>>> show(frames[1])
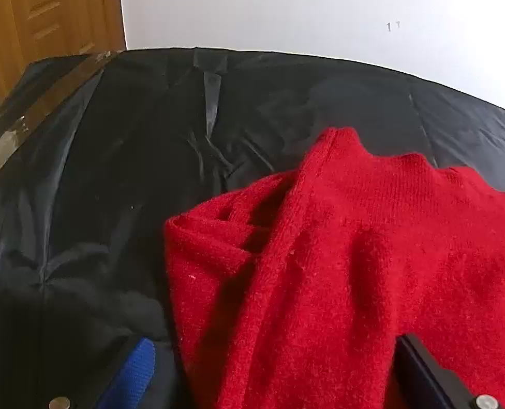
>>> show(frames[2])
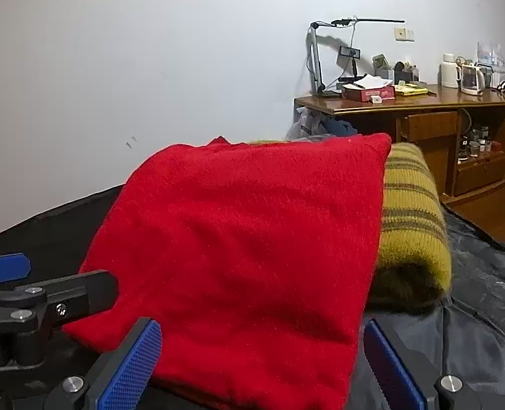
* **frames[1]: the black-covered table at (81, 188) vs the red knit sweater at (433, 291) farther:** the black-covered table
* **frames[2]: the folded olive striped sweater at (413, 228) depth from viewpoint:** 21.9 cm
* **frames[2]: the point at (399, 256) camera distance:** 20.9 cm
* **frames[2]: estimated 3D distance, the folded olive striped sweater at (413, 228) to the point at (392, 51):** 199.4 cm
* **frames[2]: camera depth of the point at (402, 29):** 166.6 cm
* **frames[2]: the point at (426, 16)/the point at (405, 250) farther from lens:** the point at (426, 16)
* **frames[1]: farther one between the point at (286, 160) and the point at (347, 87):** the point at (347, 87)
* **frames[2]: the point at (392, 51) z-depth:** 172.1 cm
